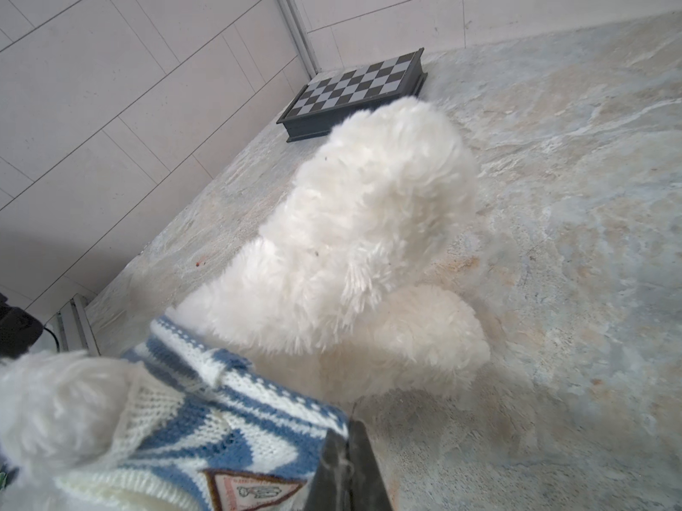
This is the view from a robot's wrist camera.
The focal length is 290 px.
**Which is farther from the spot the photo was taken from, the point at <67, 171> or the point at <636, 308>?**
The point at <67, 171>.

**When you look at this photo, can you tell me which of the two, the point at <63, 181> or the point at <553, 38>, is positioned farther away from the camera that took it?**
The point at <63, 181>.

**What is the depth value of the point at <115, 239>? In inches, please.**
23.1 inches.

